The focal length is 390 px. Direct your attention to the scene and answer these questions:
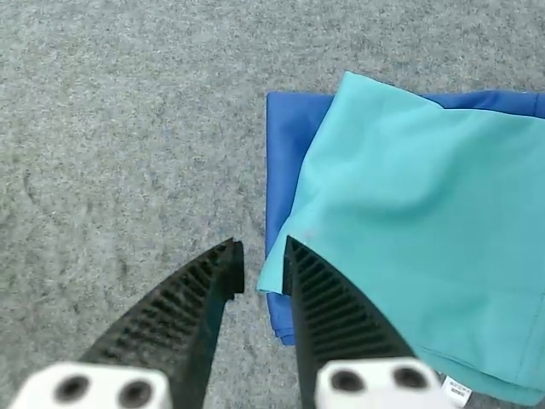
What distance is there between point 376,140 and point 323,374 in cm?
17.7

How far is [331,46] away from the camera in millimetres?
277

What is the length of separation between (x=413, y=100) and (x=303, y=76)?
8.1 centimetres

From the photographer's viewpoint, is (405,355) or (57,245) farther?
(57,245)

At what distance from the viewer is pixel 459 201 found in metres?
0.221

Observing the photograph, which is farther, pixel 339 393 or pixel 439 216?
pixel 439 216

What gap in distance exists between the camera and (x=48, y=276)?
286 mm

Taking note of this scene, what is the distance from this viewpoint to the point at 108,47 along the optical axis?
305 mm

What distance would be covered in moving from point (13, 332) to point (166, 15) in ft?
0.865

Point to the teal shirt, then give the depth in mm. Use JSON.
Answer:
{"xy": [408, 221], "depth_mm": 221}

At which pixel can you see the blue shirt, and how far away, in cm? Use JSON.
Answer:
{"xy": [284, 154], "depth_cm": 24.0}

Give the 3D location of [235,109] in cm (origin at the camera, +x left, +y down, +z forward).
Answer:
(2.4, -6.6, 28.2)

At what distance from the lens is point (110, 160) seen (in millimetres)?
291

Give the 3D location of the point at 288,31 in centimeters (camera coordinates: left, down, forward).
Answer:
(-1.5, -12.3, 28.4)

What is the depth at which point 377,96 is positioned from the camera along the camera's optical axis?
23.6 centimetres

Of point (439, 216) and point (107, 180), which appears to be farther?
point (107, 180)

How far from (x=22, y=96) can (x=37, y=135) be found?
0.119ft

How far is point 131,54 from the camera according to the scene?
301mm

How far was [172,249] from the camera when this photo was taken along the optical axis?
274mm
